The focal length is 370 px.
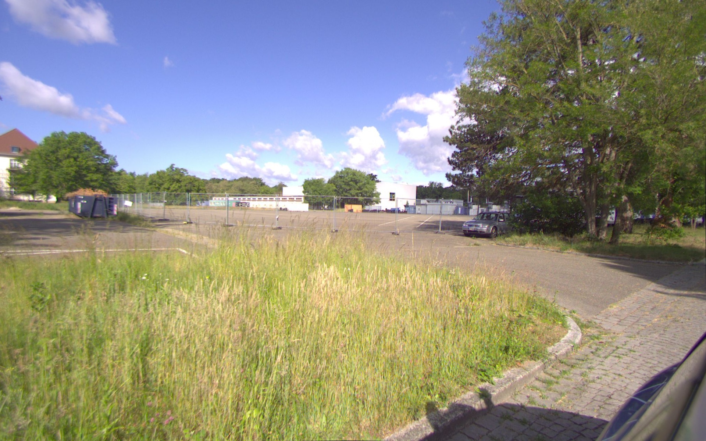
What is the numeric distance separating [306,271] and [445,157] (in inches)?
914

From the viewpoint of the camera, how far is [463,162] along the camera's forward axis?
2388cm

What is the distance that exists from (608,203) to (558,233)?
89.2 inches

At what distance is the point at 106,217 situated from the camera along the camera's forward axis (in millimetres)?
25673

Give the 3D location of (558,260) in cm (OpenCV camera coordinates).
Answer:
(654, 131, 1136)

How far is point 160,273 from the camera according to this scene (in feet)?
15.9

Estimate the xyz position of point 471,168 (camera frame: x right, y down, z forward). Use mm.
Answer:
(8351, -3118, 24641)

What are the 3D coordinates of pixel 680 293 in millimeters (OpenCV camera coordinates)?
(6716, 1498, 7383)

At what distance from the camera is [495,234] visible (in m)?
19.7

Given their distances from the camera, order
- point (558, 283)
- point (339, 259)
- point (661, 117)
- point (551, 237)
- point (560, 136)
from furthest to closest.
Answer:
point (560, 136), point (551, 237), point (661, 117), point (558, 283), point (339, 259)

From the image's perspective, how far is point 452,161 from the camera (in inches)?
1068

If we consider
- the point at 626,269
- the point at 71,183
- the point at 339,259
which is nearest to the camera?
the point at 339,259

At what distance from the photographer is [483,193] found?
25.8 metres

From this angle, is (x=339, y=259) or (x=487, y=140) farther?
(x=487, y=140)

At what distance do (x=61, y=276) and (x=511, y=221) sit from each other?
60.2 feet

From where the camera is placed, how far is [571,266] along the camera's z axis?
1008 centimetres

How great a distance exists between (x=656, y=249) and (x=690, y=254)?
976mm

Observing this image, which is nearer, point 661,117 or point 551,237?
point 661,117

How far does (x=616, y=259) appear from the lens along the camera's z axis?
40.2 ft

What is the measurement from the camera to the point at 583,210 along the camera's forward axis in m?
17.1

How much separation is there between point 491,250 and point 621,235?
11109 millimetres

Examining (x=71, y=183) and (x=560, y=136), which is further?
(x=71, y=183)

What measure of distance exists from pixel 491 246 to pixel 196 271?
13.4m
